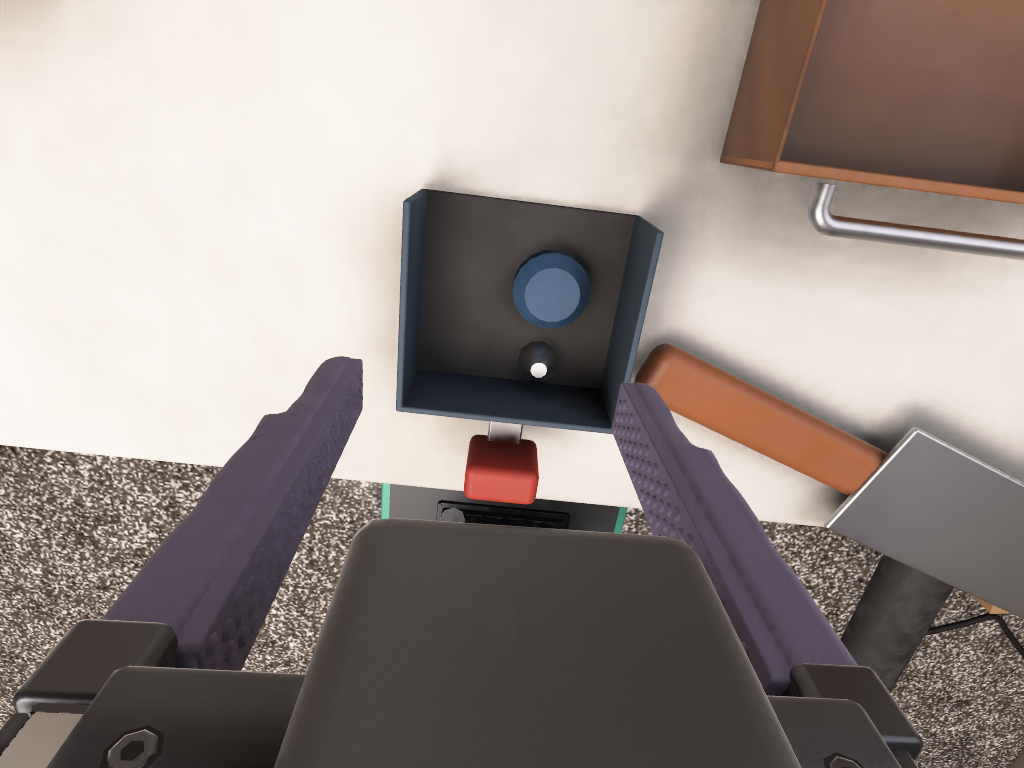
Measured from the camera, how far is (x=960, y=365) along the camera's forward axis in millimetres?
284

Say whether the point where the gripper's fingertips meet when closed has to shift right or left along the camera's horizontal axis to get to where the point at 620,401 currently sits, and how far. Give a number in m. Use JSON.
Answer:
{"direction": "right", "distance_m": 0.038}

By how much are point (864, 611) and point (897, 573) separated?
0.14 meters

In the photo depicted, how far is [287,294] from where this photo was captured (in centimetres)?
27.0

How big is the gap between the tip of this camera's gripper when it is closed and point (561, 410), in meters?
0.10

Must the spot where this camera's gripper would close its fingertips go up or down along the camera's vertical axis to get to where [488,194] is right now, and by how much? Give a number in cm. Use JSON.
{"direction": "up", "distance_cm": 8.9}

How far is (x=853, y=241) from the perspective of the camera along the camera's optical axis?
25.8 centimetres

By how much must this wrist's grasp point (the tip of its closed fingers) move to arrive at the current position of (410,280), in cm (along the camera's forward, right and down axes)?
(6.0, -3.5, -4.6)

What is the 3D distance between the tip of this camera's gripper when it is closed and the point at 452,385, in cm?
10.4

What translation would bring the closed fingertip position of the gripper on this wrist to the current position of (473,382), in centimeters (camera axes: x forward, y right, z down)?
(10.7, -1.3, -0.4)

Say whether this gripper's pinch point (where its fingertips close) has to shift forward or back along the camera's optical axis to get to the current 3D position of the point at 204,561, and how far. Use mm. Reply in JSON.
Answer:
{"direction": "back", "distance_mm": 85}

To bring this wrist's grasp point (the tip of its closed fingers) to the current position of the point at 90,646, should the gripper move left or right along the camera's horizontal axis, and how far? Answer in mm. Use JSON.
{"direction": "left", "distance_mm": 44}

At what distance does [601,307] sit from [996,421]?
8.86 inches

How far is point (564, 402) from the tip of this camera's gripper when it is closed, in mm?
104

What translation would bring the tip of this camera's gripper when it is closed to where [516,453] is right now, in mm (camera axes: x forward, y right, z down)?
(90, 8, 29)

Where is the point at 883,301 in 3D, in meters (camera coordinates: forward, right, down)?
(0.270, 0.180, -0.040)

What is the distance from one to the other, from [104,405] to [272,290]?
0.388 ft

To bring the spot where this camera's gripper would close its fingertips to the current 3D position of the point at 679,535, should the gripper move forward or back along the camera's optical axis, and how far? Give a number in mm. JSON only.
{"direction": "back", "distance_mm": 57}

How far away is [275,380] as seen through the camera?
11.37 inches

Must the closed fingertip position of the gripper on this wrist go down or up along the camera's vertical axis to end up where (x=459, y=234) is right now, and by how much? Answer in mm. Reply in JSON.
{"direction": "up", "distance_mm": 72}
